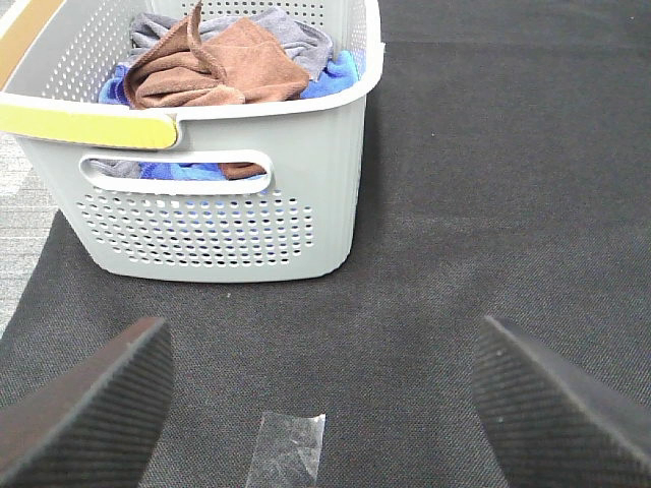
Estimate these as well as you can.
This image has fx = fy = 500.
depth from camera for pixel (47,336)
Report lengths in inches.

16.0 inches.

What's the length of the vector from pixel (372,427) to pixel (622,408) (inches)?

11.7 inches.

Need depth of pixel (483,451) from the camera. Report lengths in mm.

344 millimeters.

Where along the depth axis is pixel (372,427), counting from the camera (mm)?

355 millimeters.

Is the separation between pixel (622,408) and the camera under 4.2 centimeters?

No.

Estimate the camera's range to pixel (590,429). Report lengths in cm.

7.5 centimeters.

